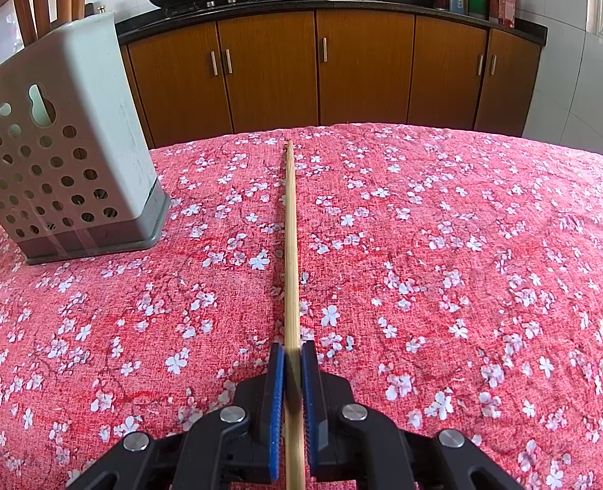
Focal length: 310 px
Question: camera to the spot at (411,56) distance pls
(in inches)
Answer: 43.0

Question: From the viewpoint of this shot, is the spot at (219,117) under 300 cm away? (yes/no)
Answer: Yes.

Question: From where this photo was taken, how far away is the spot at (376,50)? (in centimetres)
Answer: 107.8

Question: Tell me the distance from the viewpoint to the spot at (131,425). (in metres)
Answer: 0.100

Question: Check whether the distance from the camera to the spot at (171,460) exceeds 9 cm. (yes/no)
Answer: No.

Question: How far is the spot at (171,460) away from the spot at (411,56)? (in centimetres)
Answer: 143.1

